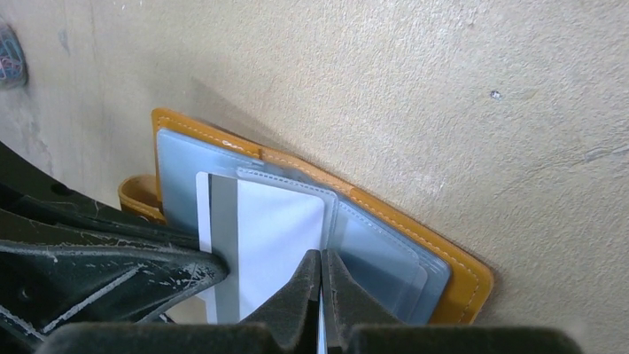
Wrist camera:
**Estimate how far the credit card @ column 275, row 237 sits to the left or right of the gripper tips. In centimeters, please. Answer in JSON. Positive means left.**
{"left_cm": 1.8}

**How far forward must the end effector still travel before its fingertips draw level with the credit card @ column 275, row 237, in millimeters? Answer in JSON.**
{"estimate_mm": 8}

